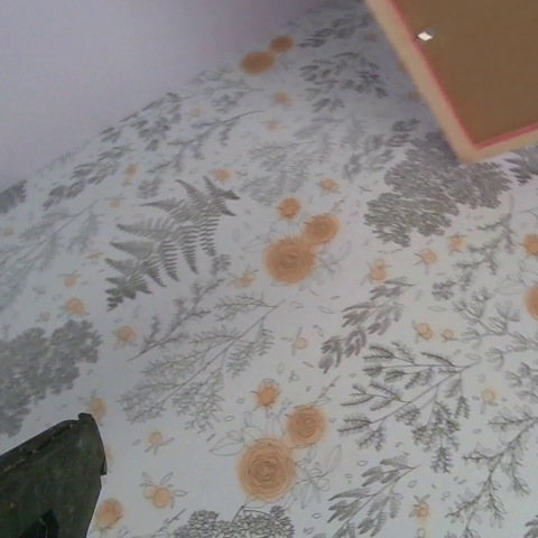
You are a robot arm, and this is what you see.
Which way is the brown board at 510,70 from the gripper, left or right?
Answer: right
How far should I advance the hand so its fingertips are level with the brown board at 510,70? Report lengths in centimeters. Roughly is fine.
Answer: 33 centimeters
